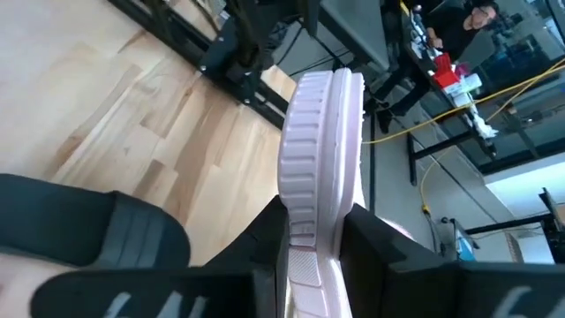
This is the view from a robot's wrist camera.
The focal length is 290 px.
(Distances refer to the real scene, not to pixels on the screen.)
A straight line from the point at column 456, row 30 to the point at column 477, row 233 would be 235 centimeters long.
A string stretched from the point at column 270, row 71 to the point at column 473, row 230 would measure 371 centimeters.
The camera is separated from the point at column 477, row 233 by 344 centimeters.
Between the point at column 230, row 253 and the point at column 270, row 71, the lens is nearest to the point at column 230, row 253.
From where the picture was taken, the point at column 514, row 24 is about 331 centimeters away.
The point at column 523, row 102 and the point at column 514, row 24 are 105 centimeters apart.
